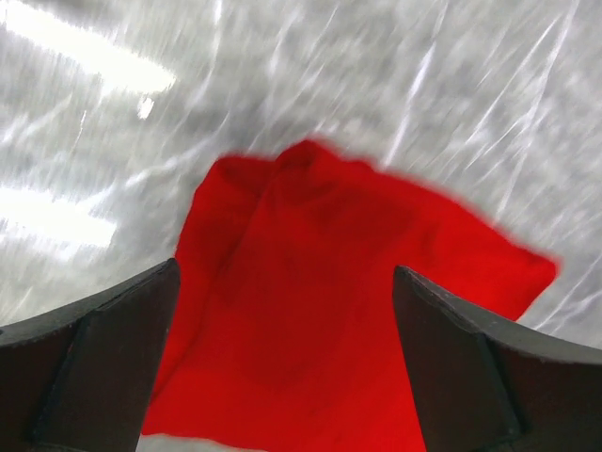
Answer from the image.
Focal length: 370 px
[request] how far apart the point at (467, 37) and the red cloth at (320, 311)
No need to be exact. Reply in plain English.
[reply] Just about 20 cm.
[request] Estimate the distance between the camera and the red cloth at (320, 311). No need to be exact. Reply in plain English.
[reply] Depth: 25 cm.
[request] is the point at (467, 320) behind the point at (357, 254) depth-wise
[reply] no
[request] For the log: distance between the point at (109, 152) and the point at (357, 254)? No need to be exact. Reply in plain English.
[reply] Looks like 16 cm.
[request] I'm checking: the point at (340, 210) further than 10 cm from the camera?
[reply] yes
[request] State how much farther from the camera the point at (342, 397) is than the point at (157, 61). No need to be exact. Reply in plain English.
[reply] It's 8 cm farther away.
